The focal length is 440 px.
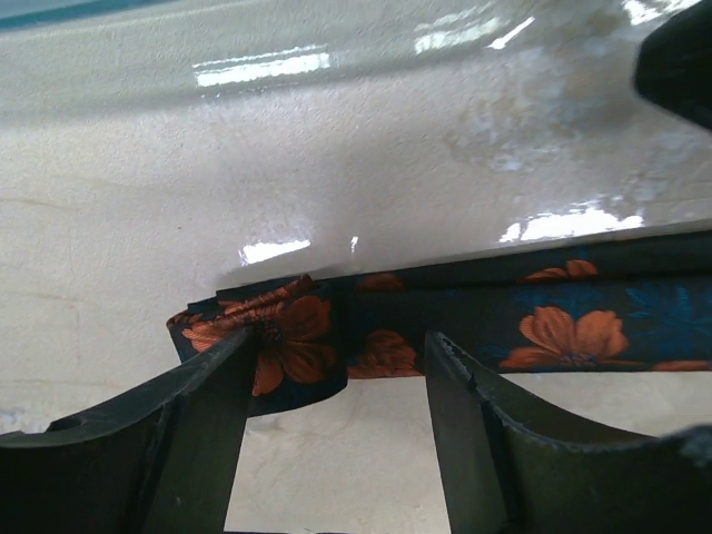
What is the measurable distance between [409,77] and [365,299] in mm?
81

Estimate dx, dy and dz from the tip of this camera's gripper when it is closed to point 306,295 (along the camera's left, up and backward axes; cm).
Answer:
(1.1, 1.6, -0.1)

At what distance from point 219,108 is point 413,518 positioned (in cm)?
20.4

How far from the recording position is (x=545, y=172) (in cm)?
15.0

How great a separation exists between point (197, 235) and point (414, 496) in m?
0.156

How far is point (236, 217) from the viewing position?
0.172m

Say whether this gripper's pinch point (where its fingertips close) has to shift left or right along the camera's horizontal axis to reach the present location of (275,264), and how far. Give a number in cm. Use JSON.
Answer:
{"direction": "left", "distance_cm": 2.7}

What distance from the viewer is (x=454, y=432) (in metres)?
0.104

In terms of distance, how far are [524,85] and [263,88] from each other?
0.090 metres

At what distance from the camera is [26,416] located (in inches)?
8.90

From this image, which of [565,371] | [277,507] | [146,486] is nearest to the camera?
[146,486]

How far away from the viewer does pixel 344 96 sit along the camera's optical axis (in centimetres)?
15.1

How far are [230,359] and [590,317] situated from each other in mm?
122

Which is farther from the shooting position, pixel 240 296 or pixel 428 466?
pixel 428 466

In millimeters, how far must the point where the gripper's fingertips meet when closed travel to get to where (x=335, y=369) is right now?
14

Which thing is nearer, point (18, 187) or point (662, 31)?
point (662, 31)

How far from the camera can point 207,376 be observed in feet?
0.330

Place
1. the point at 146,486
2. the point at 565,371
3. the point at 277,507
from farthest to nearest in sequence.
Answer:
the point at 277,507
the point at 565,371
the point at 146,486

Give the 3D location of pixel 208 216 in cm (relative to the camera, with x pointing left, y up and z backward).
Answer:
(6.2, 2.2, -17.3)

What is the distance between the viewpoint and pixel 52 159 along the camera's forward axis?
175 millimetres

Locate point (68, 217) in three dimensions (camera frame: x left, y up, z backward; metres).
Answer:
(0.126, 0.023, -0.183)

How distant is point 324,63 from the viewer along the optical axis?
14.8 centimetres

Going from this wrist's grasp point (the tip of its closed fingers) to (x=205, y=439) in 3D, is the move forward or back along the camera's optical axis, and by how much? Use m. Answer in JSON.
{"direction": "back", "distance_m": 0.049}

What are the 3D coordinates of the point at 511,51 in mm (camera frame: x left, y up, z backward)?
(-48, 71, -139)

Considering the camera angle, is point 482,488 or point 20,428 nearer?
point 482,488

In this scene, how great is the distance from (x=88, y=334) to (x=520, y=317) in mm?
192

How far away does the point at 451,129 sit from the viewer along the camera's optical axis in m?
0.150
